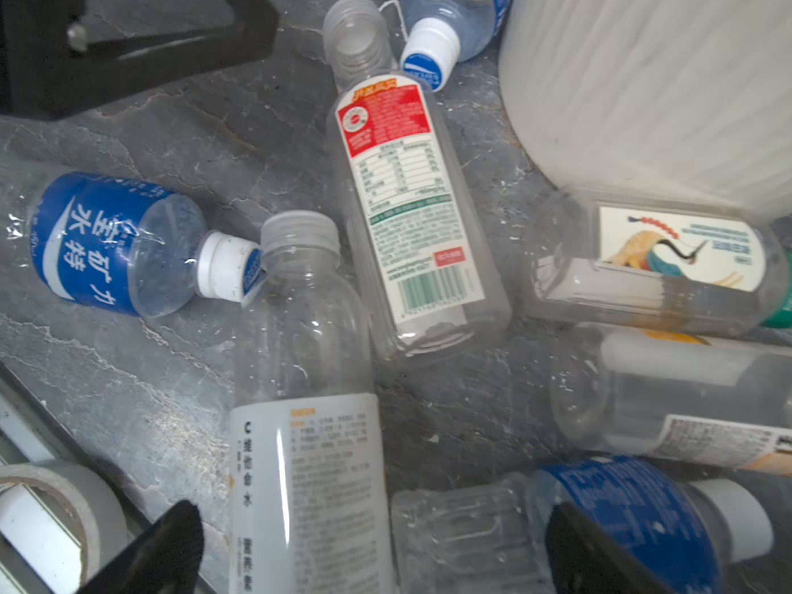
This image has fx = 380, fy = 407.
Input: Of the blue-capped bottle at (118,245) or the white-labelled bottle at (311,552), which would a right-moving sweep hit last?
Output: the white-labelled bottle
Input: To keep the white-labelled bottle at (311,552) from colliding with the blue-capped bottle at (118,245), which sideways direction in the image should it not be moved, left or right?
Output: left
